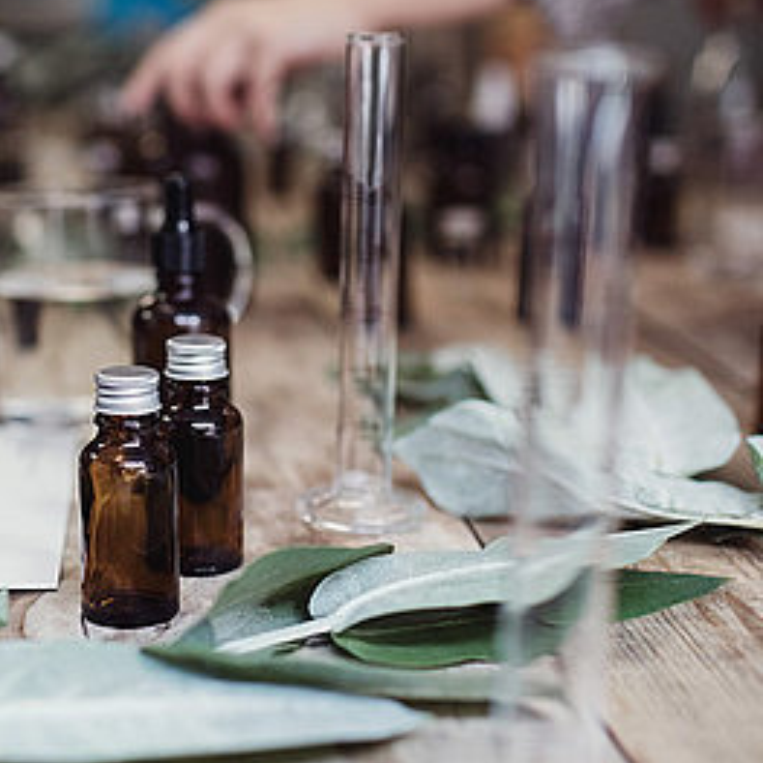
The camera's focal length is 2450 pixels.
Which of these is closer to the viewer: the glass test tube at (369, 300) or the green leaf at (117, 712)? Return JSON.
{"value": "green leaf"}
Which of these is closer to the viewer: the spot at pixel (384, 700) or the spot at pixel (366, 343)? Return JSON.
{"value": "spot at pixel (384, 700)"}
What is the depth value of the small amber bottle at (129, 509) in meters? Return JSON.
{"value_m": 0.708}
Work out how far the spot at pixel (694, 451) is from the camera's viewpoint. In meters, please. Return JSON.
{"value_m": 0.811}
Report the point-to-point distance between the small amber bottle at (129, 509) and the green leaf at (117, 712). In meters, please. Return JSON.
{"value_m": 0.095}
Is the spot at pixel (448, 448) less than 0.35 m out from the lens? Return JSON.
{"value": false}
